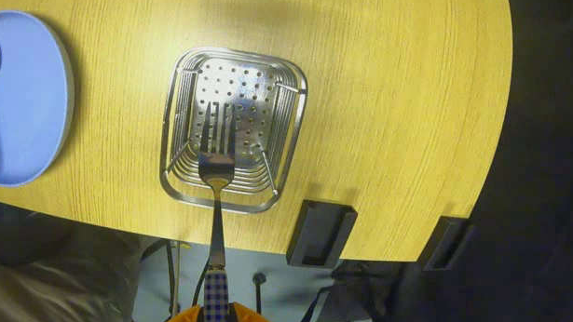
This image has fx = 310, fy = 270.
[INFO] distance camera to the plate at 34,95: 8.8 in
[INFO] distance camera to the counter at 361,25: 10.5 in
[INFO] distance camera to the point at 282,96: 10.7 in
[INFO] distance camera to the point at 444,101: 11.9 in
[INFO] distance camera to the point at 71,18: 8.4 in
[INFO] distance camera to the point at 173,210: 11.4 in
